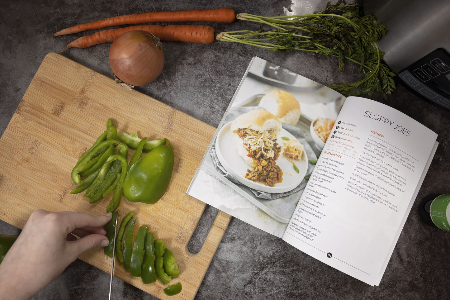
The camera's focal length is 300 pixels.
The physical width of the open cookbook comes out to 27.9 centimeters.
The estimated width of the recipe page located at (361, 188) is 13.4 centimeters.
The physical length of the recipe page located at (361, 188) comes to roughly 21.7 centimeters.
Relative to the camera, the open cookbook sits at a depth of 40.6 centimeters.
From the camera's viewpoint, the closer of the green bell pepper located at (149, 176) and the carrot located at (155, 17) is the green bell pepper.
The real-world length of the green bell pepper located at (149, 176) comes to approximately 8.5 centimeters.
